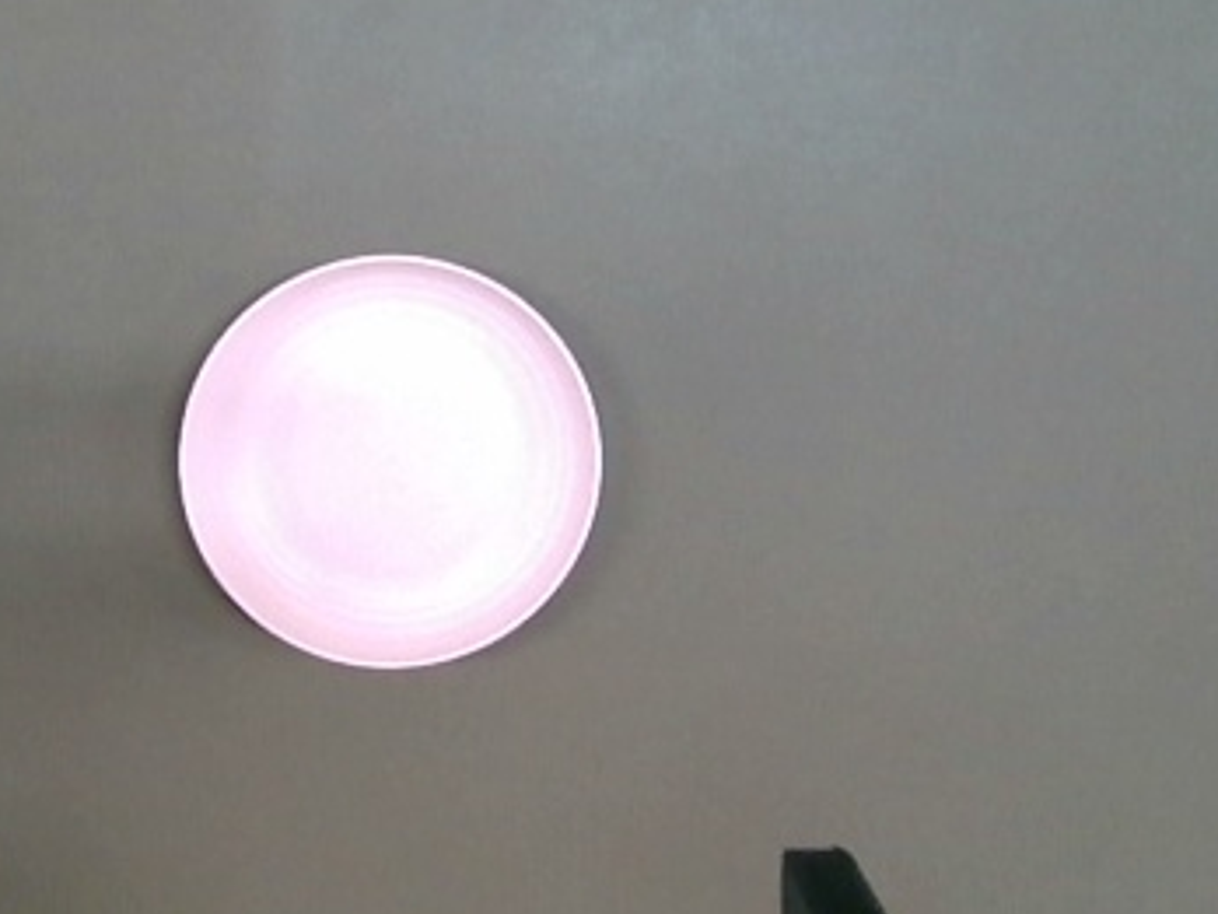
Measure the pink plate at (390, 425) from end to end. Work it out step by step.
Real size ≈ 19.7 cm
Opposite edges: (180, 462), (600, 462)
Apparent size = 600 − 180 = 420 px
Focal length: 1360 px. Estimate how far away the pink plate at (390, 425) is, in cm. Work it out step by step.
Depth = focal length × real size ÷ apparent size = 1360 × 19.7 ÷ 420 = 63.8 cm
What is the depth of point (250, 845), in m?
0.683
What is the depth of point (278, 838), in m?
0.683
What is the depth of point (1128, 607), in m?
0.684
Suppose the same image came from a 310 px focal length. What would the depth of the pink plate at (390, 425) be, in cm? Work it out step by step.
Depth = focal length × real size ÷ apparent size = 310 × 19.7 ÷ 420 = 14.5 cm
